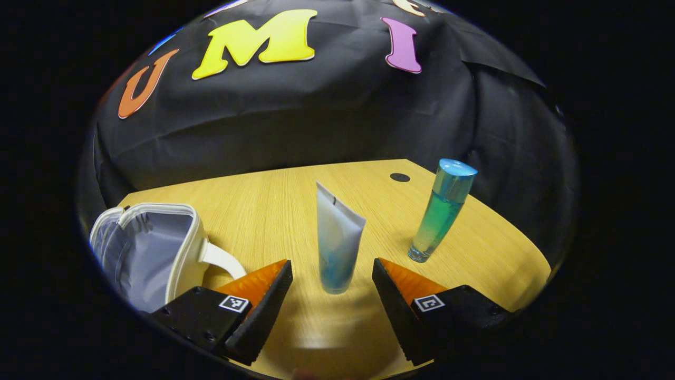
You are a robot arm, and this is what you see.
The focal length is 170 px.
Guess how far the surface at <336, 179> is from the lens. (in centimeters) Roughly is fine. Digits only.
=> 38
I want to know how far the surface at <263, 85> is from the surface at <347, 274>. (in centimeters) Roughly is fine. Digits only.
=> 46
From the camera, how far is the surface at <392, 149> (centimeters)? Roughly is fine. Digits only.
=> 53
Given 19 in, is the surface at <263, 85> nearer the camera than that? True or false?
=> true
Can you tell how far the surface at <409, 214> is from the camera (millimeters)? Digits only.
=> 266
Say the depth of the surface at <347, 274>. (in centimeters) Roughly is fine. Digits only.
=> 12
